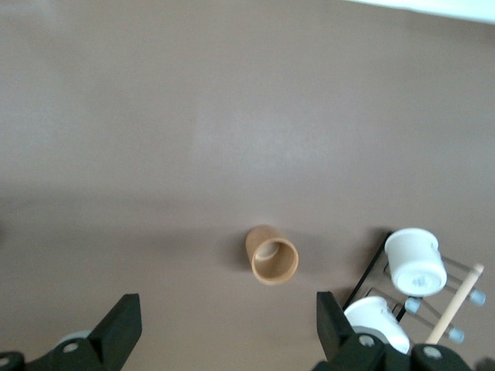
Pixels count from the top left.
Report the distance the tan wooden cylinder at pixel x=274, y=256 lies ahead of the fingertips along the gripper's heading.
The tan wooden cylinder at pixel x=274, y=256 is 42.3 centimetres ahead.
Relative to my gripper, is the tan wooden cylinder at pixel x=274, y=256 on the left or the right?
Pretty sure it's right.
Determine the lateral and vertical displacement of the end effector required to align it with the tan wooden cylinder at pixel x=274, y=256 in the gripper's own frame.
To center the tan wooden cylinder at pixel x=274, y=256 on the tool axis, the gripper moves 6.5 centimetres right and 13.1 centimetres down.
